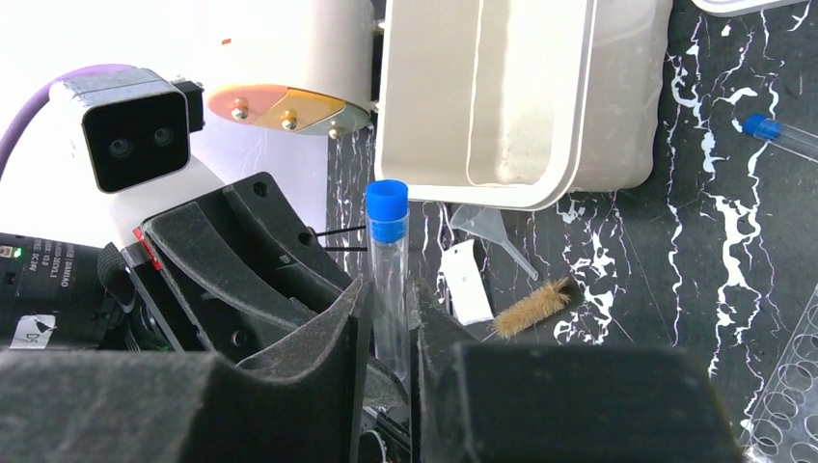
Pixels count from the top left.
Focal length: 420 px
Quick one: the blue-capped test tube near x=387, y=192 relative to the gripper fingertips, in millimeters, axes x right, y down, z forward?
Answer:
[1, -31, -23]
